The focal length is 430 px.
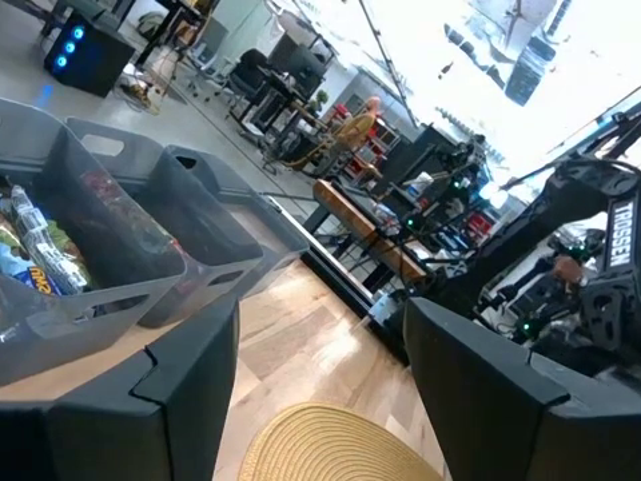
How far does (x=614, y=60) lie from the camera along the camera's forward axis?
12.539ft

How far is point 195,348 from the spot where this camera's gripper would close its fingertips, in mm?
44

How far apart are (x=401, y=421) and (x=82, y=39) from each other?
329.0 centimetres

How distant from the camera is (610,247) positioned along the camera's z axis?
51.2 centimetres

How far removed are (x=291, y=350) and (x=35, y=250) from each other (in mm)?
304

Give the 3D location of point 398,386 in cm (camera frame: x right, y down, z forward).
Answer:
(11.5, 21.8, 64.9)

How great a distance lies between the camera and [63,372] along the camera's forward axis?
26.9 cm

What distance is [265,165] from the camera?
4034 mm

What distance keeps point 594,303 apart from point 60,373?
49.8 centimetres

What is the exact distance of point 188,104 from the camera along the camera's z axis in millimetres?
4414

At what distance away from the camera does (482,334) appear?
0.275 ft

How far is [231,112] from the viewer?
14.051ft

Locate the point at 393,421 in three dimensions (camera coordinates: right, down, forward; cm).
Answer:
(9.1, 22.8, 54.8)

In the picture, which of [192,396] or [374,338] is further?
[374,338]

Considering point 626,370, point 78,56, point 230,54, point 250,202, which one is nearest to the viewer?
point 626,370

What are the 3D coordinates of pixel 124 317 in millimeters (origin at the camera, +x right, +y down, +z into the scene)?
(-138, 54, 295)

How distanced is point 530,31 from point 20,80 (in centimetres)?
416.7

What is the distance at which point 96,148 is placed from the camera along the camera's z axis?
0.418 m

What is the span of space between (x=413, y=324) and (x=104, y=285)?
1.037ft

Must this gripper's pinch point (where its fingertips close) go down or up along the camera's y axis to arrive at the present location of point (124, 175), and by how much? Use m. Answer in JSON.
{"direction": "up", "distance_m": 0.092}

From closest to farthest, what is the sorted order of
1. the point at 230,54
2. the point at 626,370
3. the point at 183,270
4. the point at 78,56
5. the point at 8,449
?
the point at 8,449, the point at 183,270, the point at 626,370, the point at 78,56, the point at 230,54

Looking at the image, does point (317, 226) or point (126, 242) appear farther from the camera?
point (317, 226)

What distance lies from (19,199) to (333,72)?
4.487 m

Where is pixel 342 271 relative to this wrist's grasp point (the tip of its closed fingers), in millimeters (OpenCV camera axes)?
(38, 41, 733)

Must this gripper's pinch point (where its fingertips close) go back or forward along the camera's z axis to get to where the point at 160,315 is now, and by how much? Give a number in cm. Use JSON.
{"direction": "forward", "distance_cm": 25.4}

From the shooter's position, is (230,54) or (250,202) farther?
(230,54)

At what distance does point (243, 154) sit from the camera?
3.932 meters
